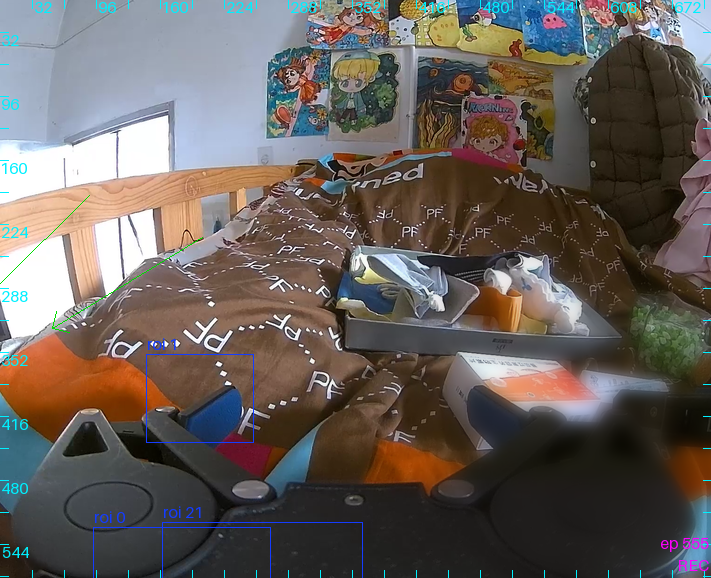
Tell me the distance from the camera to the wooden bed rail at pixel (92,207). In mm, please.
About 339 millimeters
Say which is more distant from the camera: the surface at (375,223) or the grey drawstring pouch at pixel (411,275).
The surface at (375,223)
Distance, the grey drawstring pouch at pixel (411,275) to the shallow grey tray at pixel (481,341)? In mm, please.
About 104 millimeters
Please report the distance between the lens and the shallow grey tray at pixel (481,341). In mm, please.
About 346 millimeters
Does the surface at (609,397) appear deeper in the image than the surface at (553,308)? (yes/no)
No
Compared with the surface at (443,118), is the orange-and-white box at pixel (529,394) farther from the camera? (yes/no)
No
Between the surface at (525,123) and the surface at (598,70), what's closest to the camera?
The surface at (598,70)
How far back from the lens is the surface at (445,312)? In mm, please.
About 367 millimeters
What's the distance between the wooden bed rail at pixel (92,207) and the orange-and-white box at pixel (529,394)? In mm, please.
About 506 millimeters
